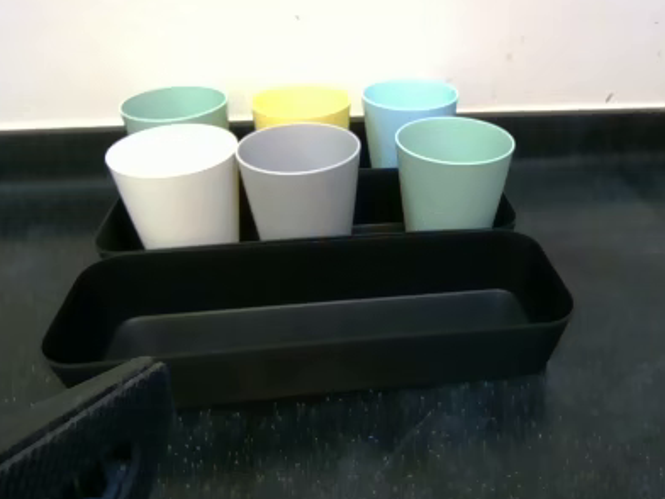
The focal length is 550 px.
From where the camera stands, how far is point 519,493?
23.6 centimetres

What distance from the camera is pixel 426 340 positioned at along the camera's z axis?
26.3 cm

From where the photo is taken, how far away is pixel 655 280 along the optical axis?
0.35m

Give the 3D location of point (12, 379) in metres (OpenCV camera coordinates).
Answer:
(-0.168, 0.069, 0.317)

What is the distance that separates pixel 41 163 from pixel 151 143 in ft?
0.62

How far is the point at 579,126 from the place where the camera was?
0.48 m

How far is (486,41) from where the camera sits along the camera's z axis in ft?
1.48

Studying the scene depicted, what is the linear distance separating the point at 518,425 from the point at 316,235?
158 millimetres

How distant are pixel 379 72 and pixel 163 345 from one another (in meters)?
0.28

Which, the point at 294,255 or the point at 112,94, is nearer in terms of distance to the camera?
the point at 294,255

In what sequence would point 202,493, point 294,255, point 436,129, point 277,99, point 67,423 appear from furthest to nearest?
point 277,99 > point 436,129 > point 294,255 > point 202,493 > point 67,423

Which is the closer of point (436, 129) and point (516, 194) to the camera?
point (436, 129)

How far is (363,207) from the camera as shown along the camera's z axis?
0.41 meters

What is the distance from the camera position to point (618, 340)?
30.7 cm

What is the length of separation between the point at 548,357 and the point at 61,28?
0.43 meters

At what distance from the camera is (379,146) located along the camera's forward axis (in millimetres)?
420

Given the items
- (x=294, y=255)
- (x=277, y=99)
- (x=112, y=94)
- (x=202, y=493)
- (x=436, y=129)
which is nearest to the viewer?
(x=202, y=493)

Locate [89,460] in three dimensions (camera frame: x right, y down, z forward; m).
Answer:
(-0.036, 0.032, 0.089)

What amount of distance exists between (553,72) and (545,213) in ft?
0.45

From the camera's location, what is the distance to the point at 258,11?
0.44 meters

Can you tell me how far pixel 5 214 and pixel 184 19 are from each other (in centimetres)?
20.7

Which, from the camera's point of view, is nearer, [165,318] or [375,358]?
[375,358]

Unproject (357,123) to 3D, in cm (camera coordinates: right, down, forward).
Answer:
(2.2, -10.9, 47.1)
